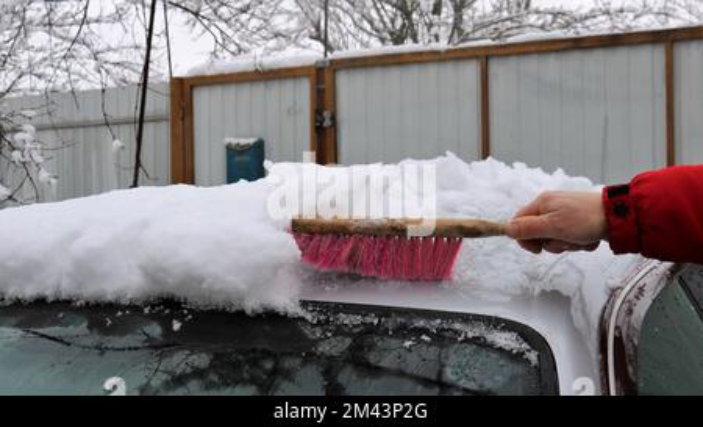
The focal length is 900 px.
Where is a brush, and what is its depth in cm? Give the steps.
Location: (388, 246)
Edge pixels: (299, 246), (503, 235)
Size in the image = √((503 - 299)² + (246 - 235)²) = 204 px
Actual size ≈ 27.6 cm
Depth = focal length · actual size / size in the image = 900 · 27.6 / 204 = 121.8 cm
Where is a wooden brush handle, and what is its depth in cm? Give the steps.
Location: (400, 227)
Edge pixels: (291, 227), (503, 229)
Size in the image = √((503 - 291)² + (229 - 227)²) = 212 px
Actual size ≈ 28.4 cm
Depth = focal length · actual size / size in the image = 900 · 28.4 / 212 = 120.6 cm
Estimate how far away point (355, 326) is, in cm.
111.4
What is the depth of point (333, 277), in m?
1.190
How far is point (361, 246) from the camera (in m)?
1.216
